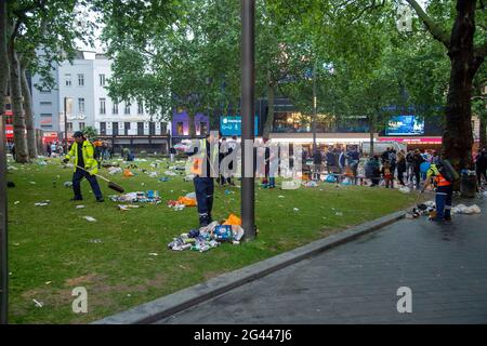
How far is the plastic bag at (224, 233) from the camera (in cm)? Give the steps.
Endpoints: (213, 233), (232, 233)
Real size ≈ 31.8 cm
Apparent size = 232 − 213 = 19 px
Focal length ≈ 450 px
Distance from the camera = focal length × real size / apparent size = 450 × 31.8 / 19 = 753.2 cm
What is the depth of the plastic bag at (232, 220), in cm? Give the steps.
Endpoints: (223, 222), (241, 223)
Real size ≈ 32.0 cm
Apparent size = √((241 − 223)² + (223 − 222)²) = 18 px
Distance from the camera = focal length × real size / apparent size = 450 × 32.0 / 18 = 800.0 cm
